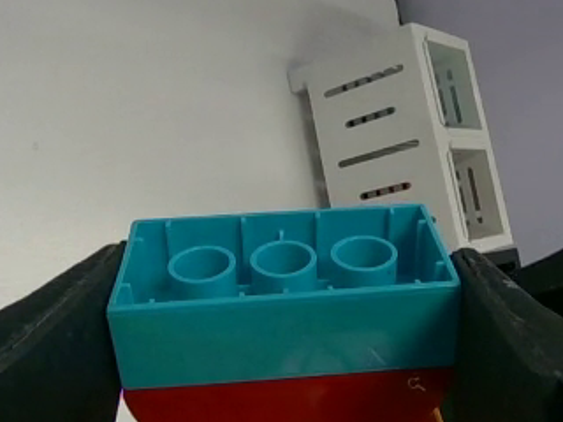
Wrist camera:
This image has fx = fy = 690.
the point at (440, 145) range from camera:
525 millimeters
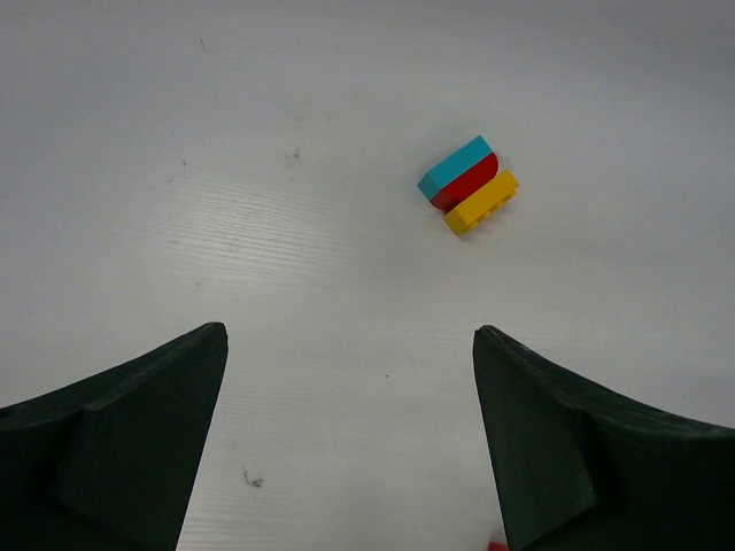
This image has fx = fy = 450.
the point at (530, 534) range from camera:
98 millimeters
